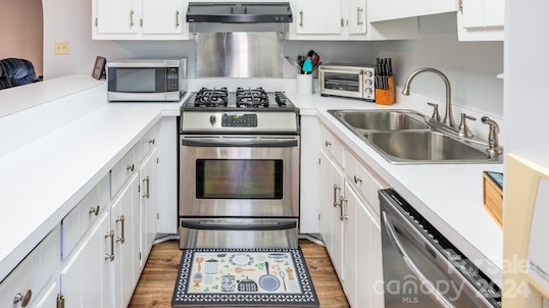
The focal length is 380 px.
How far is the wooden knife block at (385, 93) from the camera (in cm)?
249.0
